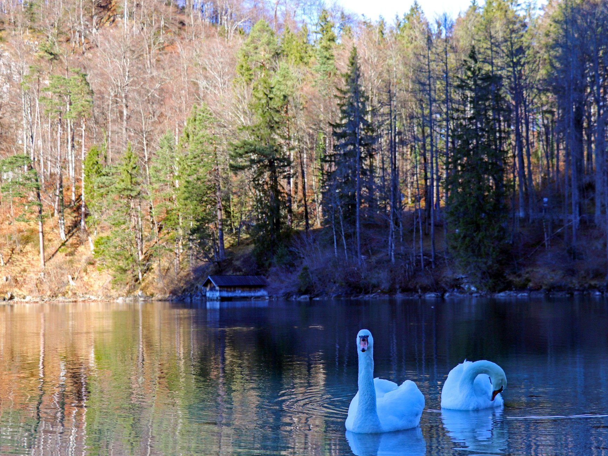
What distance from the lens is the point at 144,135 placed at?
58.3m

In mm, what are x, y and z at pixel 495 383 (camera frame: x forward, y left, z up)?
(9800, -2840, -2300)

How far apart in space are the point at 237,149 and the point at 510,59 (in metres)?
20.3

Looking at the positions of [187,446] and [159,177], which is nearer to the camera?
[187,446]

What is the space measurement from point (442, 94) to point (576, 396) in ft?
143

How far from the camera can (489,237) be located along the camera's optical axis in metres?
39.5

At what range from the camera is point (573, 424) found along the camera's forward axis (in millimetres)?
8619

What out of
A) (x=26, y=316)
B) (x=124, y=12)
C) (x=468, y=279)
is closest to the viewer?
(x=26, y=316)

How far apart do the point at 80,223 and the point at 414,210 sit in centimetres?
3072

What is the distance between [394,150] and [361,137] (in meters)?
2.66

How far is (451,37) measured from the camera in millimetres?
52762

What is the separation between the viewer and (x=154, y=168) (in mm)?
54746

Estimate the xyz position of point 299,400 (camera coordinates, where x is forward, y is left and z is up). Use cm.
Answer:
(1068, 7, -278)

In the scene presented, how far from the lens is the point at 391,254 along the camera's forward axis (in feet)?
147

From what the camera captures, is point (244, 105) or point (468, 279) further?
point (244, 105)

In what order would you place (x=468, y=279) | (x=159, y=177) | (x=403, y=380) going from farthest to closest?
(x=159, y=177)
(x=468, y=279)
(x=403, y=380)

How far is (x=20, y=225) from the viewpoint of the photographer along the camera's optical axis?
60132 mm

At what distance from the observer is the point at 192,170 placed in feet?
169

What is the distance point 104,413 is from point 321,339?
10.3 meters

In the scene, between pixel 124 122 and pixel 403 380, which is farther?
pixel 124 122

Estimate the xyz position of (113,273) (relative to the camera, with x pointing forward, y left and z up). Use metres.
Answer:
(53.01, 15.15, -3.62)

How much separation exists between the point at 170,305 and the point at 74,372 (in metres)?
30.3

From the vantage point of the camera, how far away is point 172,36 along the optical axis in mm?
78901
